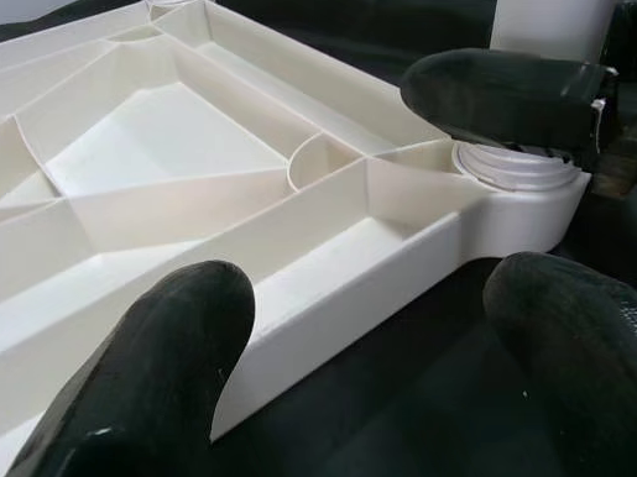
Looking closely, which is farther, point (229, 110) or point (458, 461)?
point (229, 110)

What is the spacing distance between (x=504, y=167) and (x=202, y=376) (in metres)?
0.100

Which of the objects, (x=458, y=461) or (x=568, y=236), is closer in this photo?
(x=458, y=461)

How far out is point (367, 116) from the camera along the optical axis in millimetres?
211

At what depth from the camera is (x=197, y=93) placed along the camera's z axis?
0.258 metres

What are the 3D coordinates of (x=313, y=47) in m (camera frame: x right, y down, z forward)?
(-0.003, -0.114, 0.307)

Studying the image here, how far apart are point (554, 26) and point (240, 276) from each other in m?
0.091

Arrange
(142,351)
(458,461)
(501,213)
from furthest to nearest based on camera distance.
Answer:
(501,213) > (458,461) > (142,351)

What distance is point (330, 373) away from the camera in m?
0.134

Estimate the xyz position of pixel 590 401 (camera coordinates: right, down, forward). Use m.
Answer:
(0.035, 0.021, 0.063)

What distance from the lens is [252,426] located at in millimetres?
127

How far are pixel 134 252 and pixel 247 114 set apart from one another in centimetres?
8.4

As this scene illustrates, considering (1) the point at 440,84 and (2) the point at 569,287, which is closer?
(2) the point at 569,287

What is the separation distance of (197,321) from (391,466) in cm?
6.9

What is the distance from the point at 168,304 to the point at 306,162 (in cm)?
9.9

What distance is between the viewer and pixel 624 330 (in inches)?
2.43

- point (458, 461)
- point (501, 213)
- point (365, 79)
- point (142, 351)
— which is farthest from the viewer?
point (365, 79)

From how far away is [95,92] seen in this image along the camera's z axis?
0.248 m

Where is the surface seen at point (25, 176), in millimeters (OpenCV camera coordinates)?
(-120, -25, 208)

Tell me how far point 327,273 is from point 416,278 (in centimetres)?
2.8

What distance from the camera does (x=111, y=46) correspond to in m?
0.261

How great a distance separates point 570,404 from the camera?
6.7cm

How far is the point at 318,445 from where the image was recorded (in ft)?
0.397
